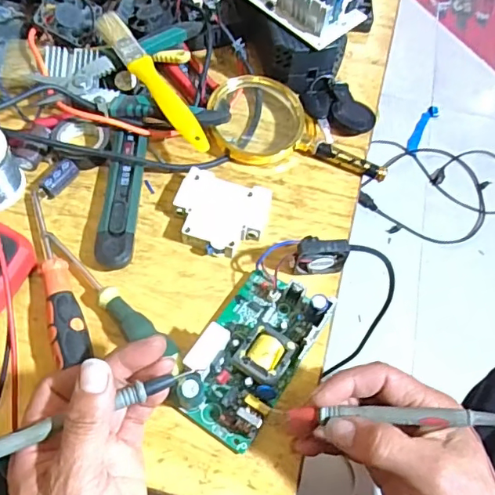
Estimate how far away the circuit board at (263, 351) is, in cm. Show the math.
Edges: (294, 282), (201, 429)
True span across the view ≈ 12.4 cm
Span in the image = √((294 - 201)² + (429 - 282)²) = 174 px
Focal length ≈ 520 px
Depth = focal length · true span / span in the image = 520 · 12.4 / 174 = 37.1 cm
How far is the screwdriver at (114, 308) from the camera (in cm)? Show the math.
Edges: (47, 238), (179, 357)
True span across the view ≈ 13.3 cm
Span in the image = √((179 - 47)² + (357 - 238)²) = 178 px
Depth = focal length · true span / span in the image = 520 · 13.3 / 178 = 38.9 cm
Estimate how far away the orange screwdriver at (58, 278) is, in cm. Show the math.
Edges: (33, 188), (76, 364)
True span across the view ≈ 13.8 cm
Span in the image = √((76 - 33)² + (364 - 188)²) = 181 px
Depth = focal length · true span / span in the image = 520 · 13.8 / 181 = 39.6 cm
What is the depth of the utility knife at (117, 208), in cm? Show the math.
Edges: (131, 134), (109, 270)
True span across the view ≈ 11.6 cm
Span in the image = √((131 - 109)² + (270 - 134)²) = 138 px
Depth = focal length · true span / span in the image = 520 · 11.6 / 138 = 43.7 cm
